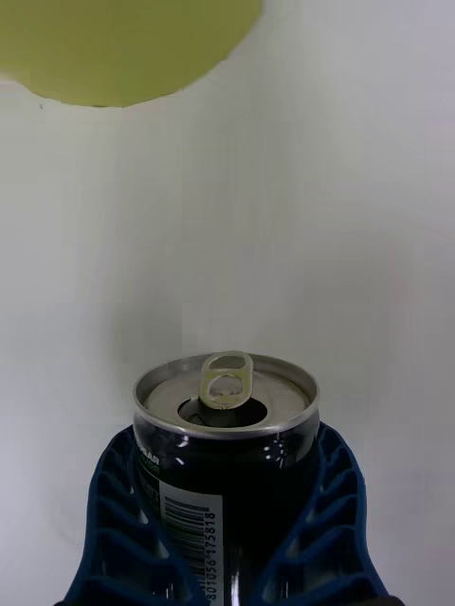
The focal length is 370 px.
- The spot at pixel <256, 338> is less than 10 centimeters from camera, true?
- No.
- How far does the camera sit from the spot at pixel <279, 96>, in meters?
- 0.156 meters.
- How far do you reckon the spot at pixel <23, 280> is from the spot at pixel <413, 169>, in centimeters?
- 18.0 centimeters.
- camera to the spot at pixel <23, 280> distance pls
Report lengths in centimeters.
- 17.5 centimeters.
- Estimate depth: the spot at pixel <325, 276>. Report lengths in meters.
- 0.158 meters.
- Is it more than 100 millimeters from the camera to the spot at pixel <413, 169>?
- Yes.
